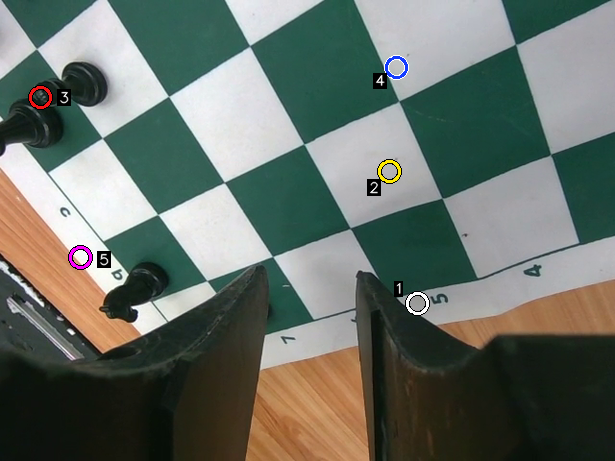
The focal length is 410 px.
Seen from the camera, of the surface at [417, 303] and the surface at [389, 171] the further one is the surface at [417, 303].
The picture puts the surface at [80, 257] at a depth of 20 cm.
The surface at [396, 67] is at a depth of 13 cm.
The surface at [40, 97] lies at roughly 14 cm from the camera.
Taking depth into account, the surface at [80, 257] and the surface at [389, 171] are 16 cm apart.
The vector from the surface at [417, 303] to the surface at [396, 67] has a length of 9 cm.
